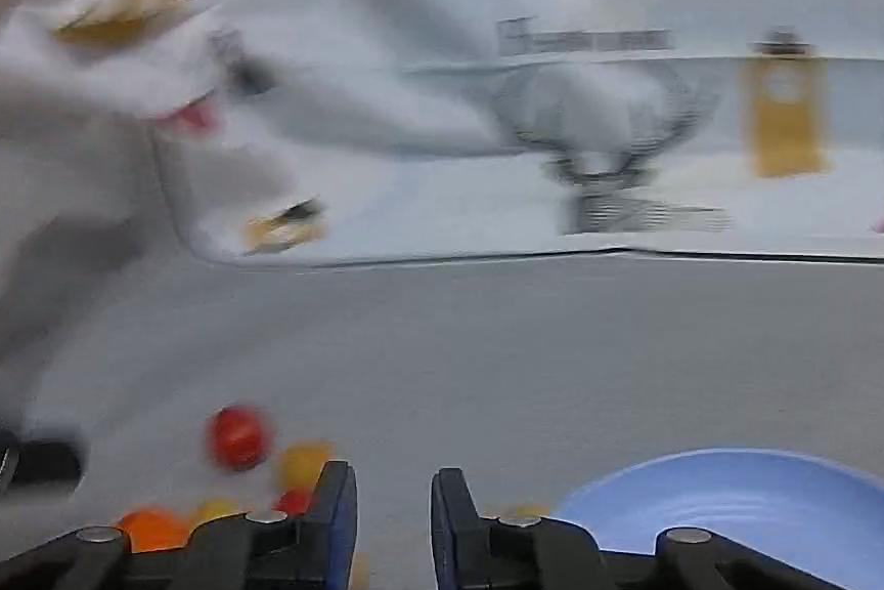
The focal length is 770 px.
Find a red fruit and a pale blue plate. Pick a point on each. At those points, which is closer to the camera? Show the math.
Red fruit: pixel (239, 438), depth ≈ 36.2 cm
Pale blue plate: pixel (820, 516), depth ≈ 28.2 cm
Comparison: 28.2 < 36.2
Closer: pale blue plate
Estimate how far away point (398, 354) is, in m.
0.436
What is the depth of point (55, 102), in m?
0.409
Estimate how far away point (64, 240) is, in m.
0.416
